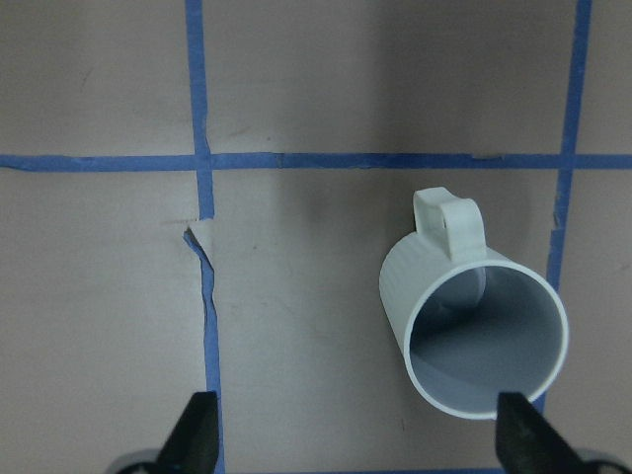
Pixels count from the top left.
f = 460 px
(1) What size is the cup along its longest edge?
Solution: 118 millimeters
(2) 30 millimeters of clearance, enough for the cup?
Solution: no
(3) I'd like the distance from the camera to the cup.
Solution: 305 millimeters
